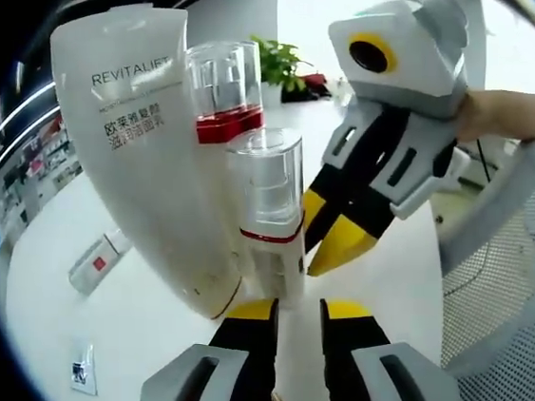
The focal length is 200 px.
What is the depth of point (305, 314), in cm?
13.6
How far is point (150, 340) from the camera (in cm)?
10.7
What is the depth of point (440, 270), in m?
0.153
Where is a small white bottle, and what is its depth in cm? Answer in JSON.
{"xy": [265, 155], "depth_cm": 7.0}
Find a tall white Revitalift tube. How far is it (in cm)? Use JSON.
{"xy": [155, 201], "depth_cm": 5.7}
